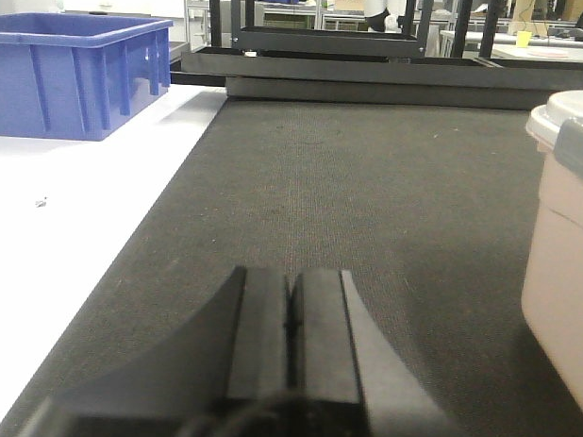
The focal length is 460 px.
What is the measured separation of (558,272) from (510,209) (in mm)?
259

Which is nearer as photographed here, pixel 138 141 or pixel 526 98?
pixel 138 141

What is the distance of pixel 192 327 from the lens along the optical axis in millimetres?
87

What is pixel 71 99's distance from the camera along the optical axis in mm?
724

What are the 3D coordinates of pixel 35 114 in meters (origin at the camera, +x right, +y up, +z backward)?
(-0.410, 0.167, -0.734)

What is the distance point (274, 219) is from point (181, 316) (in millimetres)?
175

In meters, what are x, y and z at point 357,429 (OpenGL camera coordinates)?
(0.009, -0.030, -0.067)

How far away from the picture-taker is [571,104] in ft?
0.908

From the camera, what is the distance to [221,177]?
1.931ft

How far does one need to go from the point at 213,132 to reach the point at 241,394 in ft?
2.427

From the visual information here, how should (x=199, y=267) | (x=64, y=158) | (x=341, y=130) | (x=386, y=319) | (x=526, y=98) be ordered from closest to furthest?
(x=386, y=319), (x=199, y=267), (x=64, y=158), (x=341, y=130), (x=526, y=98)

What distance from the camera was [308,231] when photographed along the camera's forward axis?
46.2cm

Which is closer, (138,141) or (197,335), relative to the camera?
(197,335)

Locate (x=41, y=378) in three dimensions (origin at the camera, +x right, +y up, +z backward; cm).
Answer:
(-15.2, -9.7, -28.5)

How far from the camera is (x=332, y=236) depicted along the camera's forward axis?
45.6cm

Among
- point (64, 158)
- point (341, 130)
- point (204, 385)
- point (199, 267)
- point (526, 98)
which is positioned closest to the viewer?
point (204, 385)

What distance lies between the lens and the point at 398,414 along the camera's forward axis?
67 millimetres

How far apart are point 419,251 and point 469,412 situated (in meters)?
0.179

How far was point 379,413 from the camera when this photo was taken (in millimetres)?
67

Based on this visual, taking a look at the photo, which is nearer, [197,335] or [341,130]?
[197,335]

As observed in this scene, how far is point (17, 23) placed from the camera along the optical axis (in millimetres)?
970

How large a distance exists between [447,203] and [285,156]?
243 mm

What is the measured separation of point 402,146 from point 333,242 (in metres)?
0.326
